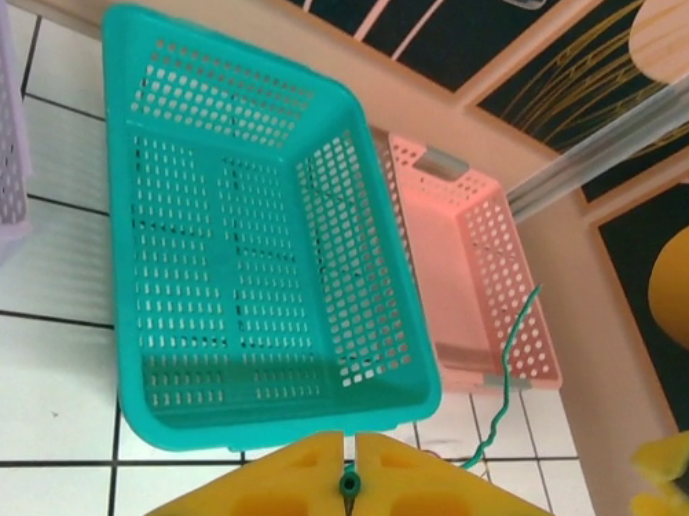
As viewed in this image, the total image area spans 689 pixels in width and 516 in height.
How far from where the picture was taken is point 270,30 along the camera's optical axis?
595 millimetres

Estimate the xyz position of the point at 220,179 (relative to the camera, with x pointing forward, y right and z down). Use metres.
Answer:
(0.546, -0.124, -0.079)

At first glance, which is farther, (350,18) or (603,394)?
(603,394)

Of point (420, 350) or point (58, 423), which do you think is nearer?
point (58, 423)

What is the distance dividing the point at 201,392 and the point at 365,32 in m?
0.43

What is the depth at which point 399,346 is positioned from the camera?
1.564ft

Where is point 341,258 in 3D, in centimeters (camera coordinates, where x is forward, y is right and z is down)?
(53.9, -0.3, 0.0)

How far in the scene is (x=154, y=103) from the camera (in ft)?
1.65

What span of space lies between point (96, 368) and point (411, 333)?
251mm

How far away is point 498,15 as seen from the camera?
0.62 metres

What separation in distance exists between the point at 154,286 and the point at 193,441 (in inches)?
6.94

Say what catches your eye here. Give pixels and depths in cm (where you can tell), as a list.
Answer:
- green cable [505, 376]
- teal basket [249, 207]: 55.3 cm

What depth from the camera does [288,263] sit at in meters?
0.55

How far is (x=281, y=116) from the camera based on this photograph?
1.863 feet

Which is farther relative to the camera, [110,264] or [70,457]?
[110,264]

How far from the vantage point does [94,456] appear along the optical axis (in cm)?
36.6

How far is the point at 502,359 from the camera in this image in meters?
0.66

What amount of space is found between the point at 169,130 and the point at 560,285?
2.056ft
